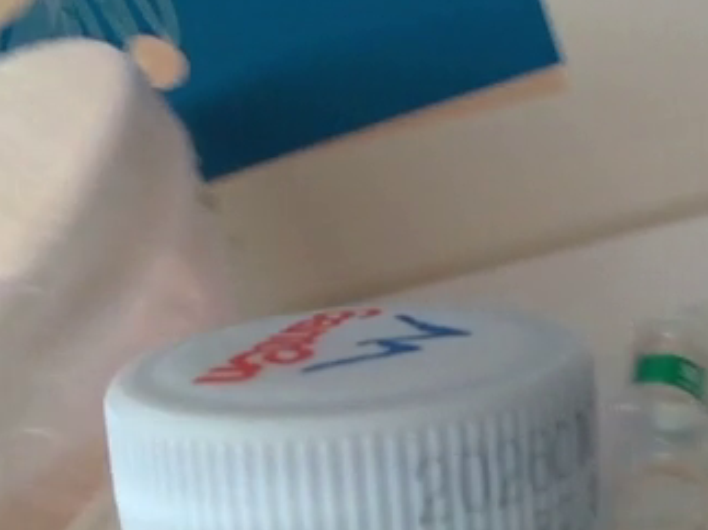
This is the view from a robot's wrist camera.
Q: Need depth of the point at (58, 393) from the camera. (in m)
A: 0.190 metres.
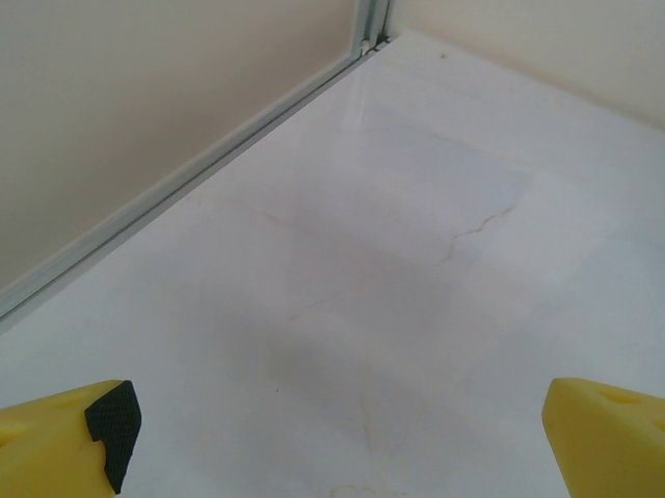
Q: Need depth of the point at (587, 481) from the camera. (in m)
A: 0.080 metres.
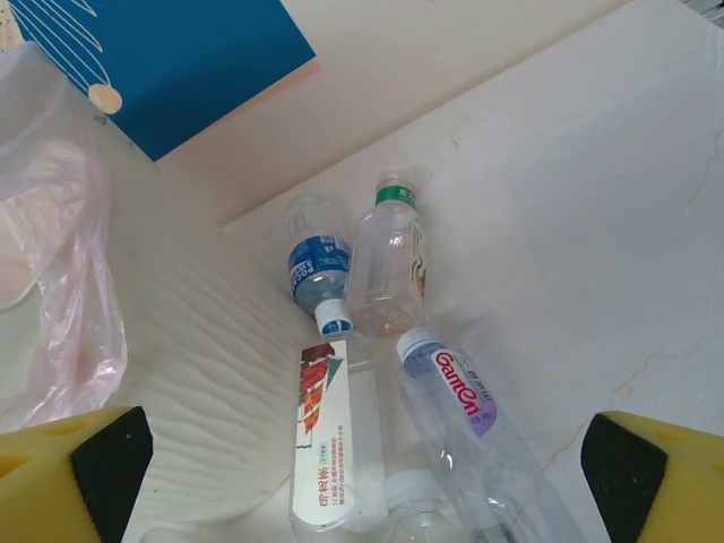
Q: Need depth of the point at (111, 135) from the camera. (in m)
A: 0.260 metres.
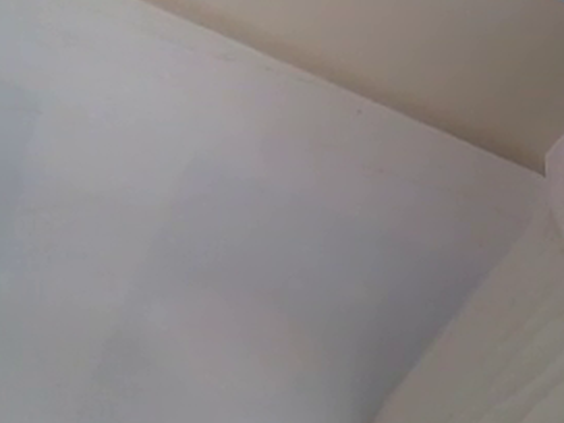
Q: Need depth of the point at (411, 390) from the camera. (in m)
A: 0.363 metres.
